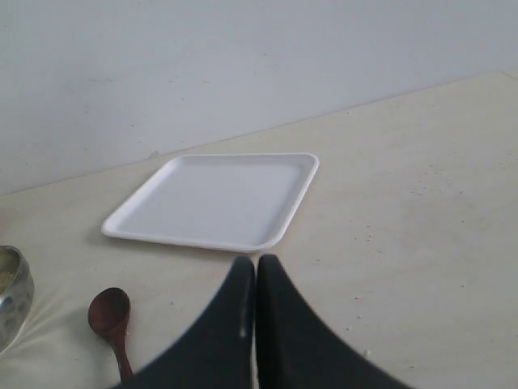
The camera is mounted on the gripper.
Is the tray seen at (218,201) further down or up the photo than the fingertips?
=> In the photo, the tray seen at (218,201) appears further up.
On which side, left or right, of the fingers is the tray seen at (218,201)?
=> The tray seen at (218,201)? left.
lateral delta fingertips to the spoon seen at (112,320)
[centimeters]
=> Just about 13 centimeters left.
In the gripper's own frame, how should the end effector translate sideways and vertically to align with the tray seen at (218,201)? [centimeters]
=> You'd move 5 centimeters left and 14 centimeters down.
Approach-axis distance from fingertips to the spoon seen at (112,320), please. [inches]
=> Roughly 8 inches ahead of the tips.
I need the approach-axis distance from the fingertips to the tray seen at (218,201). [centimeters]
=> Around 38 centimeters forward.
